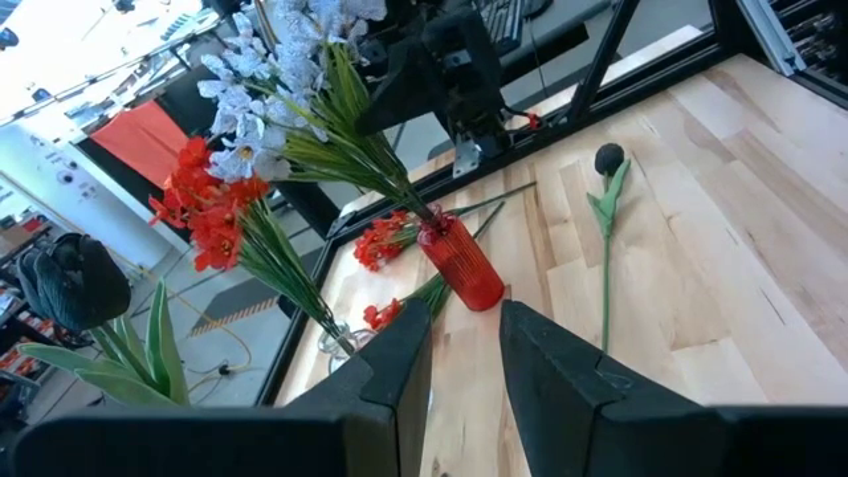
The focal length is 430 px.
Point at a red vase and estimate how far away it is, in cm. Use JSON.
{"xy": [464, 270], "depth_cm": 46.5}
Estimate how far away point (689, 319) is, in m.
0.35
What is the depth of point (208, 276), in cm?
441.5
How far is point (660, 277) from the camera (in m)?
0.40
